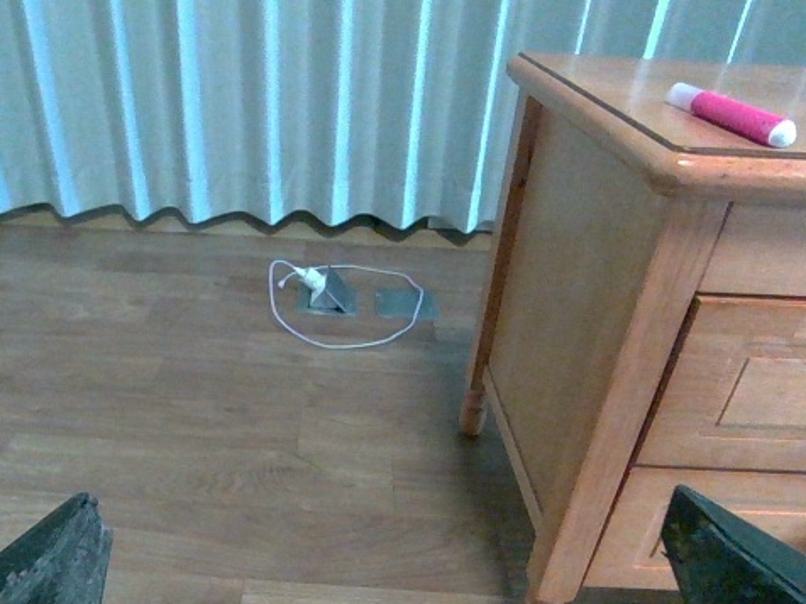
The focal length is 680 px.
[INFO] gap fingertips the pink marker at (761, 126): 438 millimeters
